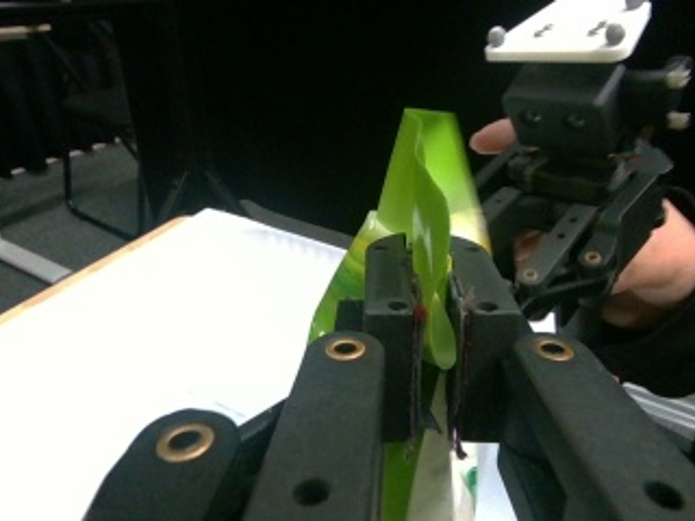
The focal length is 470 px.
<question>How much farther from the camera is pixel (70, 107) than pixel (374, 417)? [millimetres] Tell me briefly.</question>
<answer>It's 1534mm deeper.</answer>
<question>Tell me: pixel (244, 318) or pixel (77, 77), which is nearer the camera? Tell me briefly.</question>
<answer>Going with pixel (244, 318).</answer>
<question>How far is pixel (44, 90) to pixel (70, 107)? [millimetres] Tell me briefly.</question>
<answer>That's roughly 602mm.</answer>
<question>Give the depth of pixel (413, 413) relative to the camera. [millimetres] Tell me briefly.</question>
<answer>81mm, roughly.</answer>
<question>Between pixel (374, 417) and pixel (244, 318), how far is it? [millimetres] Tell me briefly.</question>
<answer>My estimate is 434mm.</answer>
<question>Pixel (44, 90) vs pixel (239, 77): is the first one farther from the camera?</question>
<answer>Yes</answer>
